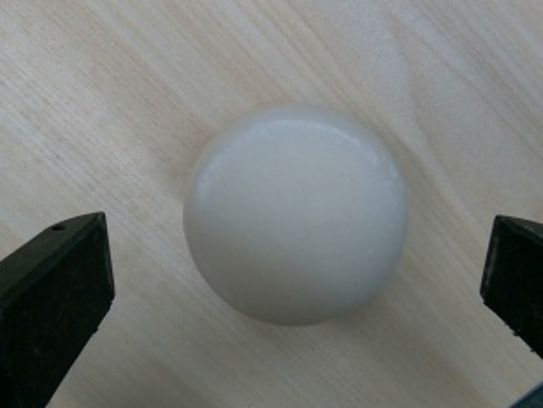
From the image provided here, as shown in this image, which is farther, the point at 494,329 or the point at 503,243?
the point at 494,329

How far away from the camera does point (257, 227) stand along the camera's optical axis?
104 mm

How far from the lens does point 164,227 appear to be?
0.14 meters

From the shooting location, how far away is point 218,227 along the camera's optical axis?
0.10 meters

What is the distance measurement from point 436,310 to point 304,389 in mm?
62

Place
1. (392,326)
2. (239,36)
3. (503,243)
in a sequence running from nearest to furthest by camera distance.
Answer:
(503,243) → (239,36) → (392,326)

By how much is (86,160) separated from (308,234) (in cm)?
8.8

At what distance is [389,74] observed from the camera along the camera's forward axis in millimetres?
132

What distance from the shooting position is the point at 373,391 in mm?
157

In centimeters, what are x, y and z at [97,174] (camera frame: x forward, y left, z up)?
(13.9, 6.4, 1.1)

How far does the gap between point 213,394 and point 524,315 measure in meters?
0.12

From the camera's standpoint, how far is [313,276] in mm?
106

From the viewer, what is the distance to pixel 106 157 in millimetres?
137

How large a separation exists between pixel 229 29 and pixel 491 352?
6.21 inches

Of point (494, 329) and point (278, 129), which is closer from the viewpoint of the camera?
point (278, 129)

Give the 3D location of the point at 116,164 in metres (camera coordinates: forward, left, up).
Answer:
(0.138, 0.056, 0.014)

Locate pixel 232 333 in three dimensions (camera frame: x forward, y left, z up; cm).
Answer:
(15.1, 1.5, -5.1)

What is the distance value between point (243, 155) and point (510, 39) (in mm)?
102

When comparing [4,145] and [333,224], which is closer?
[333,224]

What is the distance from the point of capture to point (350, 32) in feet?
0.42

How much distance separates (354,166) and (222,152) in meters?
0.04

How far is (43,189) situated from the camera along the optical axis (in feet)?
0.46

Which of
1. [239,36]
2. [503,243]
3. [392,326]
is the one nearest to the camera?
[503,243]
